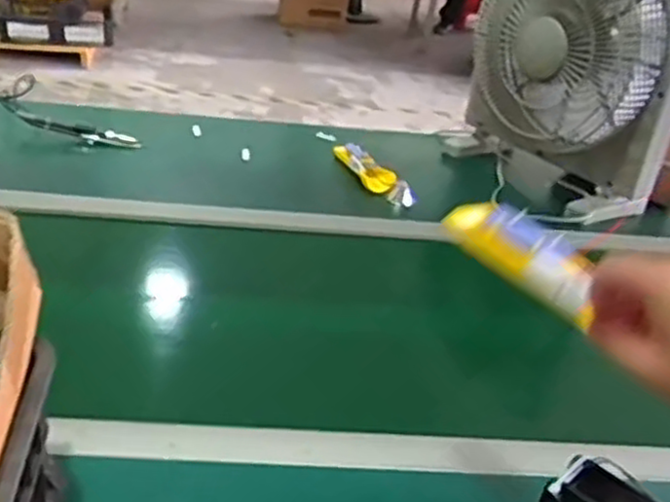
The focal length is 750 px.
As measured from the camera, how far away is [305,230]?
3.481 ft

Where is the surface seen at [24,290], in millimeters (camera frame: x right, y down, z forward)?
(-211, 27, 491)

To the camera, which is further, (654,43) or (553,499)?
(654,43)

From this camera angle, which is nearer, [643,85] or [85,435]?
[85,435]

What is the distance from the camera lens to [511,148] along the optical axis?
128.4 centimetres

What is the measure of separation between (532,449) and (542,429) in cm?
55.5

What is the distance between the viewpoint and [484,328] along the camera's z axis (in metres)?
1.117

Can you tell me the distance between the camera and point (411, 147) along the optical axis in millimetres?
1348

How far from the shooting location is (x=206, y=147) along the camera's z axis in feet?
4.185

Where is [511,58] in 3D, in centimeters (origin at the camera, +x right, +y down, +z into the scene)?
(27.8, -30.3, 123.5)

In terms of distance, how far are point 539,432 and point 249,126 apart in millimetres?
697

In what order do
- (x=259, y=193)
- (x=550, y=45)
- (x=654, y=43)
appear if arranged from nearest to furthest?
(x=654, y=43)
(x=550, y=45)
(x=259, y=193)

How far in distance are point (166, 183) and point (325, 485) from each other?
2.615ft

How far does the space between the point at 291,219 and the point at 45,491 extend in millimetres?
577

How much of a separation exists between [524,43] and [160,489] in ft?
2.948

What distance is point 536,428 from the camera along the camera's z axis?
1208 millimetres

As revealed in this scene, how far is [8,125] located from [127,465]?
799mm

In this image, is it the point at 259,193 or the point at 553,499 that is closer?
the point at 553,499

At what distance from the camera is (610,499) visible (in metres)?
0.490

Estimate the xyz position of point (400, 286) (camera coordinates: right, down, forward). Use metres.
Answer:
(0.096, 0.054, 1.117)

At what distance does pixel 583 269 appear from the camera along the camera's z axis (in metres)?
0.479

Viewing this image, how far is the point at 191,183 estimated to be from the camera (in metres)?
1.289

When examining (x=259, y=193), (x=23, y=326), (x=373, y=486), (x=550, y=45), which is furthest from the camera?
(x=259, y=193)
